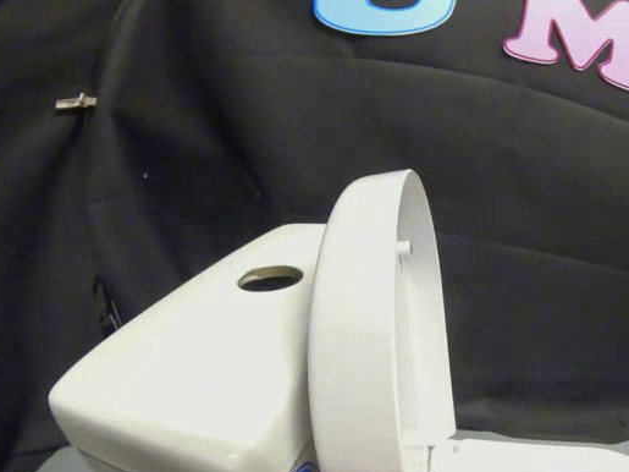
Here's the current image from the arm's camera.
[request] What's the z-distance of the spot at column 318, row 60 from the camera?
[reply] 750 mm
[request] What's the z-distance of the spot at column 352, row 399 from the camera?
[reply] 127 mm
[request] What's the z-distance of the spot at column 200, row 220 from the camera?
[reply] 924 mm
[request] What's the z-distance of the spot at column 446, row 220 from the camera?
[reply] 777 mm
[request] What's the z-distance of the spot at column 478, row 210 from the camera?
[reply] 755 mm
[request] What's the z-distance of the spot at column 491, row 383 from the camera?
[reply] 874 mm
